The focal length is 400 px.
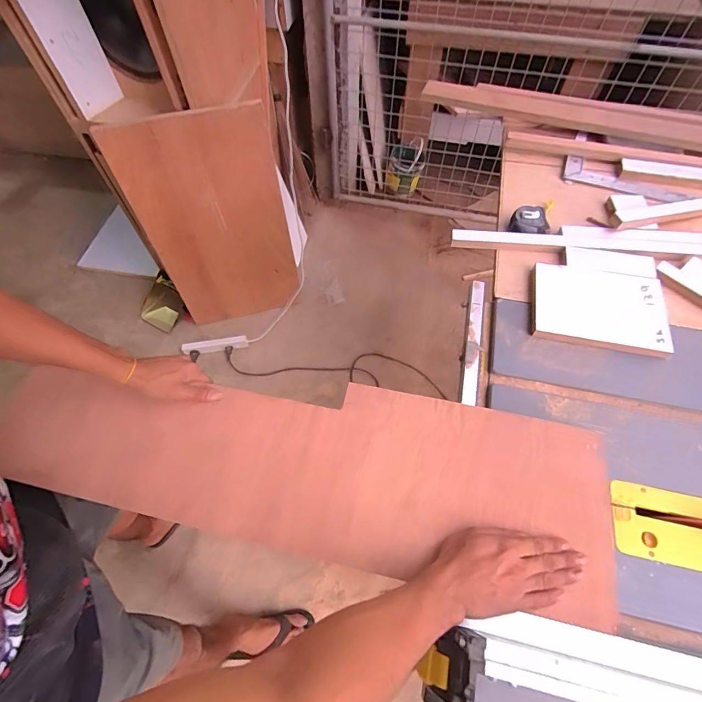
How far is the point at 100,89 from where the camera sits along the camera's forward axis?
104.5 centimetres

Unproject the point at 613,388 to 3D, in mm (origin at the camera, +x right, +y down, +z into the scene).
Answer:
(412, 58, 623)

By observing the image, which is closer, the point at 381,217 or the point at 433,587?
the point at 433,587

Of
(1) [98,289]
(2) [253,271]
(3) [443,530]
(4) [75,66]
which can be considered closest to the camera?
(3) [443,530]

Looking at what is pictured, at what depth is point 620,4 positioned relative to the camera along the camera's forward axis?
125.9cm

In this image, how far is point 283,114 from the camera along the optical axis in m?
1.463

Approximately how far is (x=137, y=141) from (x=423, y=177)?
3.700 feet

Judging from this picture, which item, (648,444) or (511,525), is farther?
(648,444)

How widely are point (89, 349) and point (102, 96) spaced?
0.905m

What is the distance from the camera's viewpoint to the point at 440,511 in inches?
20.81

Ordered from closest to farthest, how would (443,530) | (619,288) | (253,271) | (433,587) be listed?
(433,587) → (443,530) → (619,288) → (253,271)

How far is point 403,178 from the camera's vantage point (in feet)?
5.839

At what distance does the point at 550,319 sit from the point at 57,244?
2.085 metres

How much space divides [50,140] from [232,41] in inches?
57.75

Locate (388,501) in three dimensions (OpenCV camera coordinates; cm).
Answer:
(5.0, 20.2, 53.2)

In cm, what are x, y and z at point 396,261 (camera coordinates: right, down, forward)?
(20.9, -40.8, 180.4)

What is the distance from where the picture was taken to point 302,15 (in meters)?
1.221

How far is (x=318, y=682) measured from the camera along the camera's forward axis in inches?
10.65

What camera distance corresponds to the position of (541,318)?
2.195ft

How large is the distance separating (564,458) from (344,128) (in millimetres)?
1429

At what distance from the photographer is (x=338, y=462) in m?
0.559

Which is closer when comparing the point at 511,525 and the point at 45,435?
the point at 511,525

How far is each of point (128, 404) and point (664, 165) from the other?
1137 mm
